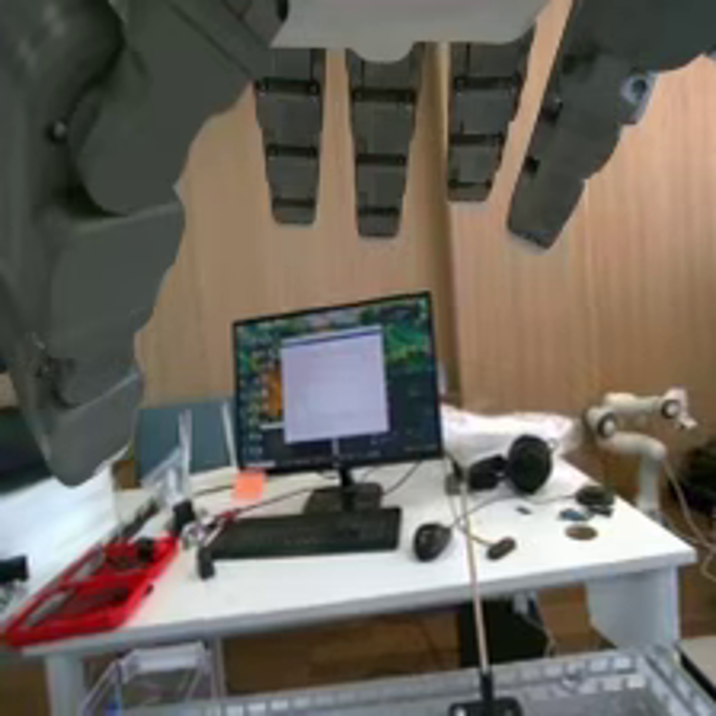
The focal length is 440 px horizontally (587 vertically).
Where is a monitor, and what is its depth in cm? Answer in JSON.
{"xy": [337, 385], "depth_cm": 112.2}
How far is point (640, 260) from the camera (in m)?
2.605
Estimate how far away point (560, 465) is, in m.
1.177
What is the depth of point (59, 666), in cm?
76.8
